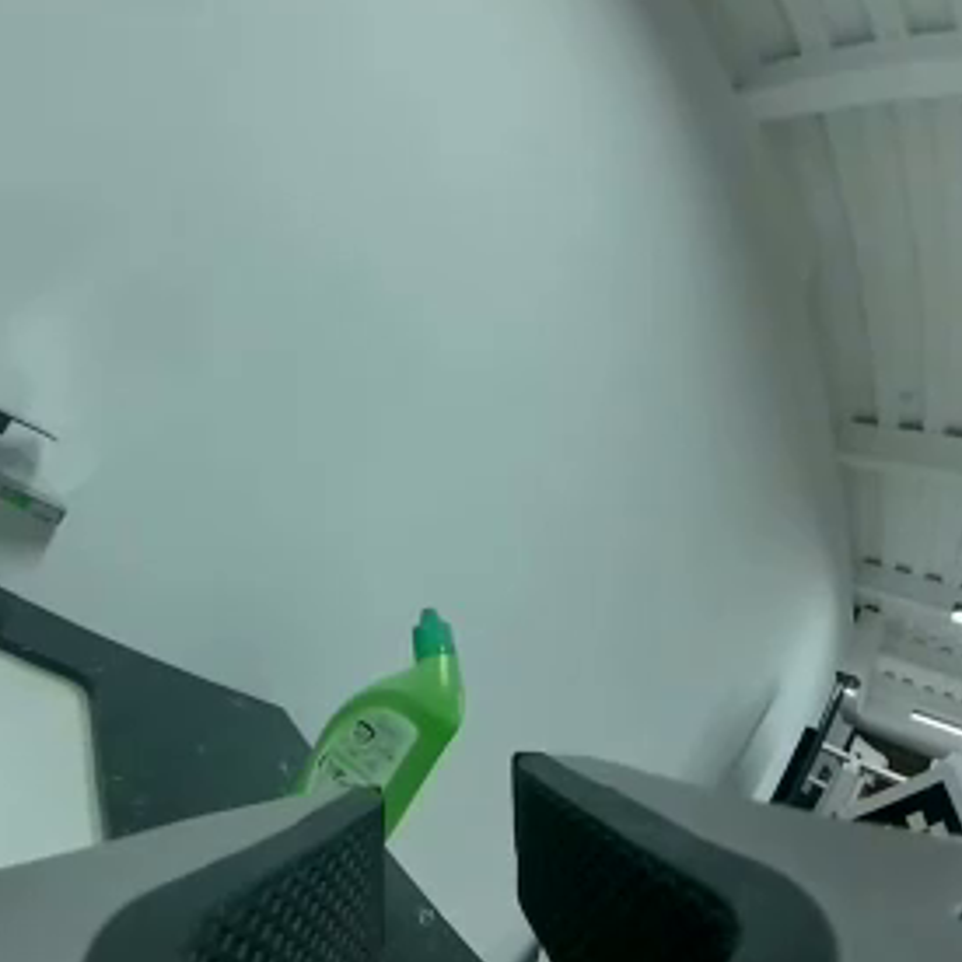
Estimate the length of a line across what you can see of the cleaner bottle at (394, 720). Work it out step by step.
True span: about 7.3 cm
Edge pixels: (355, 696), (441, 750)
Span in pixels = sqrt((441 - 355)^2 + (750 - 696)^2) = 102 px
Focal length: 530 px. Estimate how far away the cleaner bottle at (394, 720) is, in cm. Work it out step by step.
Distance = focal length * true span / span in pixels = 530 * 7.3 / 102 = 37.9 cm
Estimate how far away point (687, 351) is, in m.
1.185
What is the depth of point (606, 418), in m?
1.035
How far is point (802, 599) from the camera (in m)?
2.336
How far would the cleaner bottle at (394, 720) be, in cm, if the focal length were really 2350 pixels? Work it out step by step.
Distance = focal length * true span / span in pixels = 2350 * 7.3 / 102 = 168.2 cm
